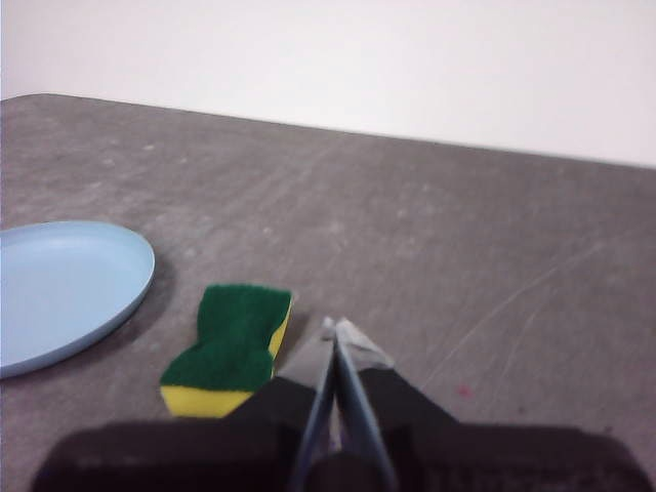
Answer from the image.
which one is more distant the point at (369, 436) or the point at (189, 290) The point at (189, 290).
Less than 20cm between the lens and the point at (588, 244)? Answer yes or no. No.
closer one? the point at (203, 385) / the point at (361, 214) The point at (203, 385).
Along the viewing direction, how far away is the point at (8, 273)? 41cm.
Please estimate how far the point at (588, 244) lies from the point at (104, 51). 86cm.
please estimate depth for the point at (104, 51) 86cm.
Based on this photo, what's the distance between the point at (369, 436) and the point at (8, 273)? 44cm.
